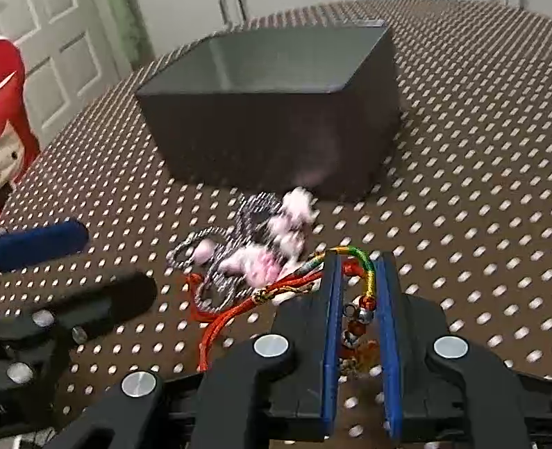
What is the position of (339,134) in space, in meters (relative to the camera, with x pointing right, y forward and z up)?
(0.030, 0.197, 0.042)

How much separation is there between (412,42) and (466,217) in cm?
23.8

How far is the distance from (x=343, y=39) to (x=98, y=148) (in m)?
0.239

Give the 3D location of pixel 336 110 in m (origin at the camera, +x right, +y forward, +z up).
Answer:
(0.027, 0.188, 0.051)

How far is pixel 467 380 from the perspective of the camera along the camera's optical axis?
69 millimetres

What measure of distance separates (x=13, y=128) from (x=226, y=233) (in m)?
0.953

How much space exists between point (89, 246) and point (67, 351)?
142 millimetres

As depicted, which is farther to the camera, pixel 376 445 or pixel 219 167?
pixel 219 167

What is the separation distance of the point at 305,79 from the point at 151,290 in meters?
0.119

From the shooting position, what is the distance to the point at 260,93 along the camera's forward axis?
0.200 m

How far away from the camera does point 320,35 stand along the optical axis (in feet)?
0.802

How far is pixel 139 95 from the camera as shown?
0.243m

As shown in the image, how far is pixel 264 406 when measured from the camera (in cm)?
7.3

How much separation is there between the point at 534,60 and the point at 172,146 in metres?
0.289

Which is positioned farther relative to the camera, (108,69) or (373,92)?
(108,69)

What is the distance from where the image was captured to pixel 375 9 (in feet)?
1.505

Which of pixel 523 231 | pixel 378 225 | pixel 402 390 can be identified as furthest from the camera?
pixel 378 225

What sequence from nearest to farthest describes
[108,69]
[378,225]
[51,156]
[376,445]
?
[376,445] → [378,225] → [51,156] → [108,69]

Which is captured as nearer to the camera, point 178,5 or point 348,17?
point 348,17

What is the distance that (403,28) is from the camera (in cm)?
39.1

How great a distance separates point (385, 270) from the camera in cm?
10.8

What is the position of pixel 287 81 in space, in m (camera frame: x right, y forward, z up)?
(0.005, 0.199, 0.068)

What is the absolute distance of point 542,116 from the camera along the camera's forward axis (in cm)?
23.2
